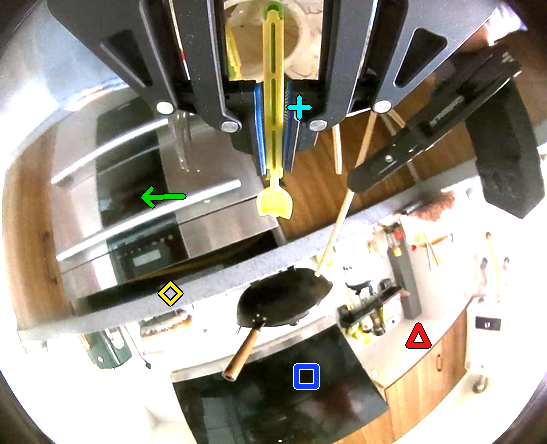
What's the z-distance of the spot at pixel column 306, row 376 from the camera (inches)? Estimated at 29.9in.
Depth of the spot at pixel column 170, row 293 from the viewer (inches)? 14.1in, roughly.
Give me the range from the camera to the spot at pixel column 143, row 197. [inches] I'd estimate 15.9in.
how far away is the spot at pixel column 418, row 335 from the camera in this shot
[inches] Depth: 32.6in.
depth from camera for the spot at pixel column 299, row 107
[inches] 2.8in from the camera.
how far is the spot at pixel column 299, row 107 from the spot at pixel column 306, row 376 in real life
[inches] My estimate is 41.1in.
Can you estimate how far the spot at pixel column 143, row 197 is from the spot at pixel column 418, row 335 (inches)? About 54.2in.
